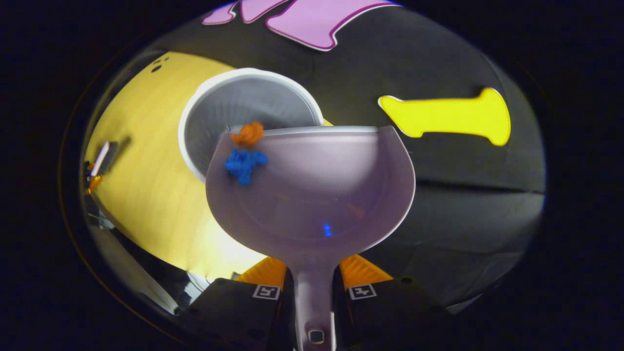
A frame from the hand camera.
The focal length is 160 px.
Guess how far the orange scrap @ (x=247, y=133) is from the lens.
6.5 inches.

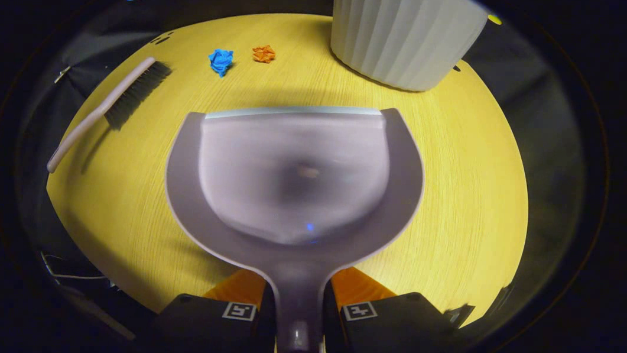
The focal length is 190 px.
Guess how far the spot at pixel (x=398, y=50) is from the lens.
5.2 inches.

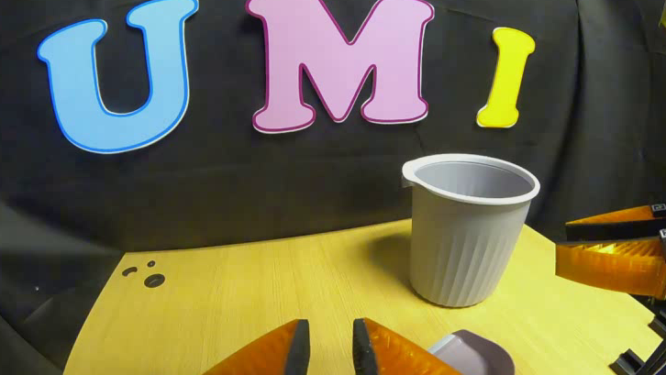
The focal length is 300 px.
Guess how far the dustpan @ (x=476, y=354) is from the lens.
13.0 inches.

